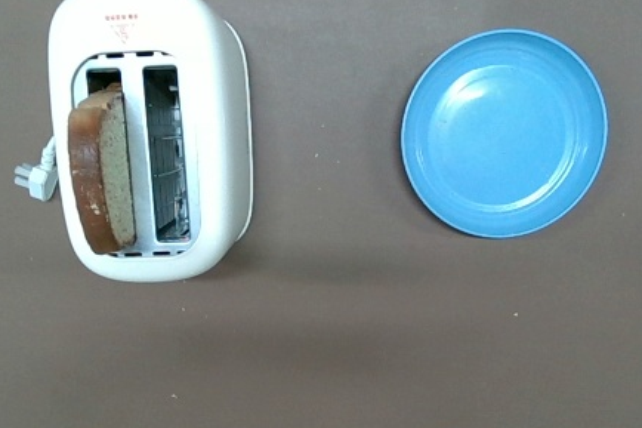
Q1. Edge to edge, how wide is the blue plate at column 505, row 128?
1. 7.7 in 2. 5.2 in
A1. 1

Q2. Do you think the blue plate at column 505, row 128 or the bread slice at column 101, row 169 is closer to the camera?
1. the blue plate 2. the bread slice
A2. 2

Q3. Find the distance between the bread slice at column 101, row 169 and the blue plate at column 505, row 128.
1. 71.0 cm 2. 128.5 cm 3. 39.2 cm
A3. 3

